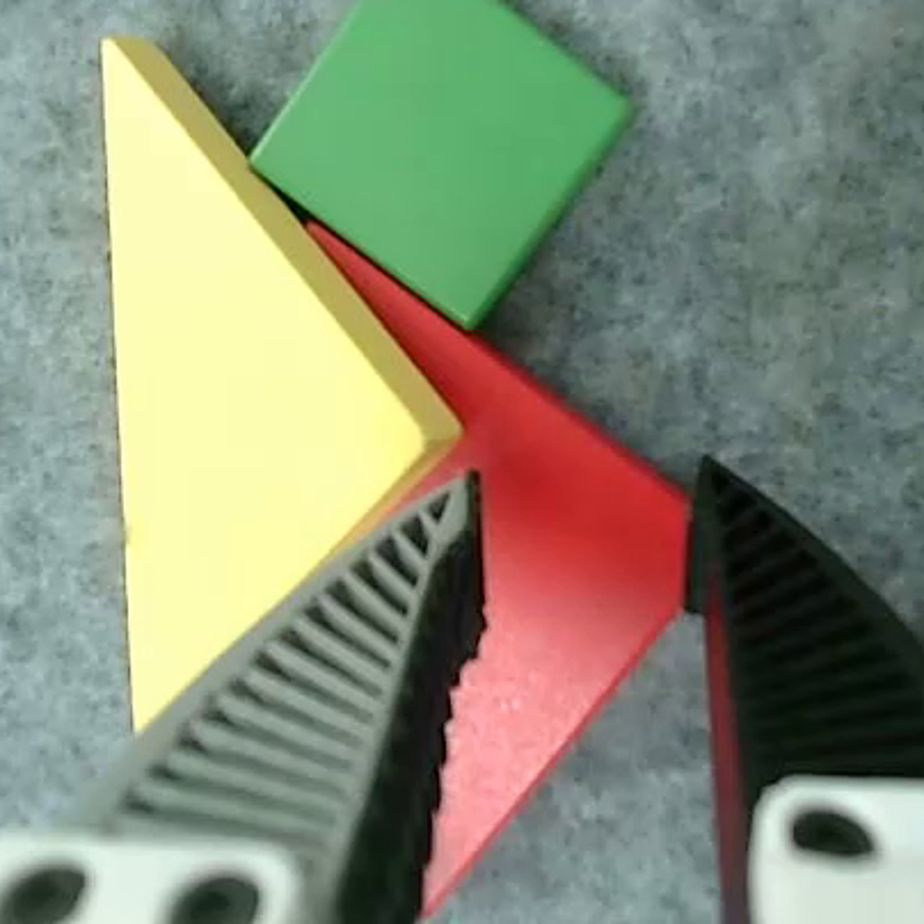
**Question:** 0.014 m wide hole, the green square pass or not
Answer yes or no.
**Answer:** no

**Question:** the depth at the yellow triangle @ x=227, y=376?
**Answer:** 0.129 m

**Question:** What's the distance to the red triangle @ x=547, y=604 from the camera position?
**Answer:** 0.133 m

